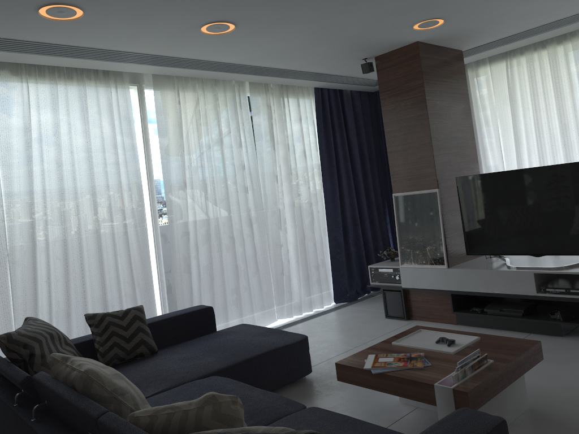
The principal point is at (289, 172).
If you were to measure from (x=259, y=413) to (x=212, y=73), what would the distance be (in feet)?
10.7

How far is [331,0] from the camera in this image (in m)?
3.32

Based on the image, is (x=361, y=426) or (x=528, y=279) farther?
(x=528, y=279)

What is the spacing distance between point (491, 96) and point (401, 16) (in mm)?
2293

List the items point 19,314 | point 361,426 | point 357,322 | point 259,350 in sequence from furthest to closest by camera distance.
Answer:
1. point 357,322
2. point 19,314
3. point 259,350
4. point 361,426

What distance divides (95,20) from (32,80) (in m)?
1.15

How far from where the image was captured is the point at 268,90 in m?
5.46

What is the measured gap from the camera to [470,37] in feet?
15.1

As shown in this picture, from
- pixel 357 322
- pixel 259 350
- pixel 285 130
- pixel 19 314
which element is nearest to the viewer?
pixel 259 350

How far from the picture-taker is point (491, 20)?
13.7 ft

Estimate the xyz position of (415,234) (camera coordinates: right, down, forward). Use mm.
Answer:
(1167, 571, 4613)

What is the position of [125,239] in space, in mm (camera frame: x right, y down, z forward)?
(-1393, 569, 4249)

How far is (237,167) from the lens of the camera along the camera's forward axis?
5.12 meters

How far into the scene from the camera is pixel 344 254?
5933 millimetres

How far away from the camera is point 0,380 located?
9.47 ft

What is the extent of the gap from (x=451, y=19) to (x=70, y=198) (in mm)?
3397

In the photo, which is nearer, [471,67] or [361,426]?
[361,426]

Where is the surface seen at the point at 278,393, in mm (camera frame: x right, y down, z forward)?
(-74, 1476, 3340)

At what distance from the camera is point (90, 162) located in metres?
4.12

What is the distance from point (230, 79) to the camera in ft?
16.7

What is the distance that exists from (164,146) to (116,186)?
58 cm

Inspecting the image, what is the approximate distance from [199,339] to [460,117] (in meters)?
3.15

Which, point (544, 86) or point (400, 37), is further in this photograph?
point (544, 86)
